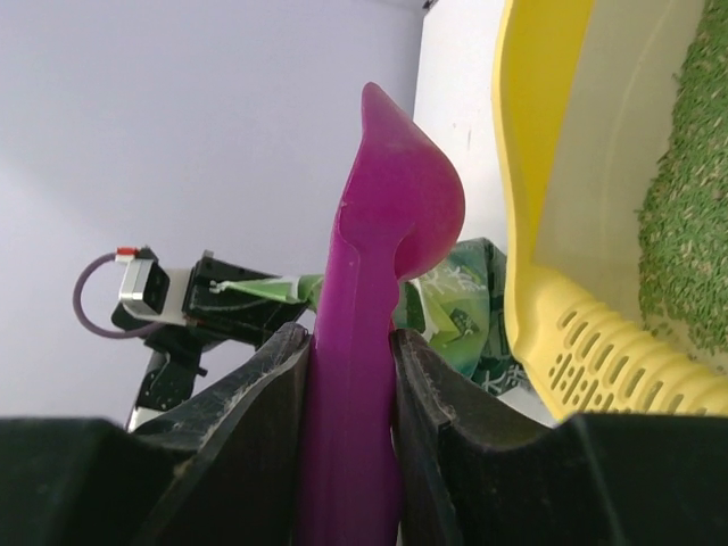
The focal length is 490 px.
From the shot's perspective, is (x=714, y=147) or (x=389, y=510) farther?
(x=714, y=147)

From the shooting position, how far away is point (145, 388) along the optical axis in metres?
0.55

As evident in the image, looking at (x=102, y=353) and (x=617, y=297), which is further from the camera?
(x=102, y=353)

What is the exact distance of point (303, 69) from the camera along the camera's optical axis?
0.92m

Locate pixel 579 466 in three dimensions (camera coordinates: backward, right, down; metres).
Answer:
(-0.032, 0.014, 0.013)

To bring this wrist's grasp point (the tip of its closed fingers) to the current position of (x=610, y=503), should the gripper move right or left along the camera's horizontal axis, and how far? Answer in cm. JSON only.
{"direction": "right", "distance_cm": 1.9}

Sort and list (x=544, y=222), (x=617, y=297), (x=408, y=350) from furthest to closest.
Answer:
(x=617, y=297)
(x=544, y=222)
(x=408, y=350)

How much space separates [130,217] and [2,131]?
24.3cm

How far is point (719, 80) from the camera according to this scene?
0.29 metres

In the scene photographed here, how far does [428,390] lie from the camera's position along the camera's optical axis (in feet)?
0.29

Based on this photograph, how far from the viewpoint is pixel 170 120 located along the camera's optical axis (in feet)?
2.85

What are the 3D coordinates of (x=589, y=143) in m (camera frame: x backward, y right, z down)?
(-0.330, 0.152, -0.087)

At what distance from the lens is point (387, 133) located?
179 millimetres

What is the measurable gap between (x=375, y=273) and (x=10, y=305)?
92.8 cm

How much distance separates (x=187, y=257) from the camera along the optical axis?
0.89 metres

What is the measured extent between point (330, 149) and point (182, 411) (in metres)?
0.90

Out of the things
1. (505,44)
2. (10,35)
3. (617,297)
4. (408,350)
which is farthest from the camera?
(10,35)

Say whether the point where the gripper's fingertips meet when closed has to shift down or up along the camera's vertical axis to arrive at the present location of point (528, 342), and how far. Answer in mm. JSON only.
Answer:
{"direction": "down", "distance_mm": 27}

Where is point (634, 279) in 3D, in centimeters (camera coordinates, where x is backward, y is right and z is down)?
(-35.2, 19.4, 0.4)

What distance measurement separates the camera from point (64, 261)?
847 millimetres

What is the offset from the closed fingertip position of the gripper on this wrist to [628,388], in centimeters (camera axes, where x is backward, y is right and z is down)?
(-9.5, 13.6, 4.0)

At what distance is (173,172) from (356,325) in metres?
0.85

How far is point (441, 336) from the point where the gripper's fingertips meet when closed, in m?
0.23

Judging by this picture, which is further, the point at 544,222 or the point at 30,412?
the point at 30,412

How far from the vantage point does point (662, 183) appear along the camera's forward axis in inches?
12.91

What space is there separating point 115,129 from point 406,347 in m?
0.90

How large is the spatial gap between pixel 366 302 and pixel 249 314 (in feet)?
1.20
